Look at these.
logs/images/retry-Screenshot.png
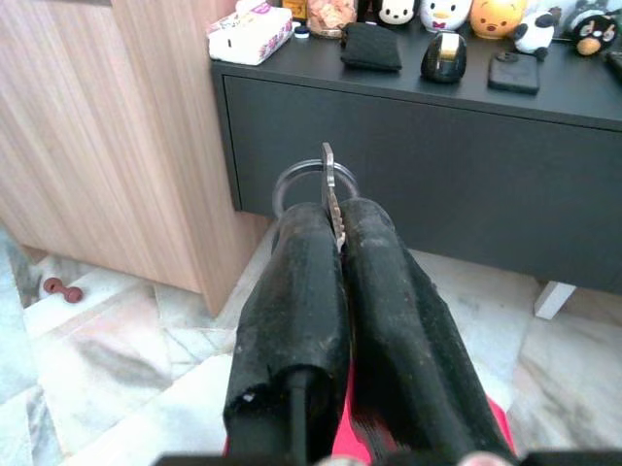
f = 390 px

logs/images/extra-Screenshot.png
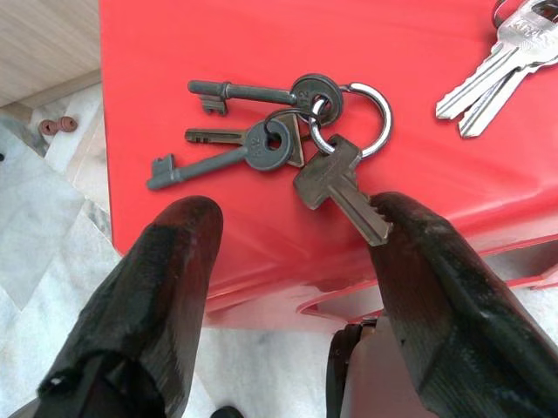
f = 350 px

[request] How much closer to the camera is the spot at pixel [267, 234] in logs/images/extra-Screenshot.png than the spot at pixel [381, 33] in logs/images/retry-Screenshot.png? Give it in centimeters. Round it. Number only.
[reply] 58
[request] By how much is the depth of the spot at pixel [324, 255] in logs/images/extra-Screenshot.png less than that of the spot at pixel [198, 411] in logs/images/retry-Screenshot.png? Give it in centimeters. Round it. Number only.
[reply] 68
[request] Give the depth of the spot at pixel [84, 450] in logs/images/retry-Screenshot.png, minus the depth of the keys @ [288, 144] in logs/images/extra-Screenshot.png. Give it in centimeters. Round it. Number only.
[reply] 62
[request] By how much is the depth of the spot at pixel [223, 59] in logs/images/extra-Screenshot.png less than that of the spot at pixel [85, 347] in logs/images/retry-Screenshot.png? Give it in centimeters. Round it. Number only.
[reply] 74
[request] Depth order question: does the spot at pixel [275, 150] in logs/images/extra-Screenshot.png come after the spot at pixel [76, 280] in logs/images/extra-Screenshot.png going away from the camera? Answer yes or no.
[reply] No.
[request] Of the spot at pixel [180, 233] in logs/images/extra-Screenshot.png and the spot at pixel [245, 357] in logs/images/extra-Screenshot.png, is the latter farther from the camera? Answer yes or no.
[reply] Yes.
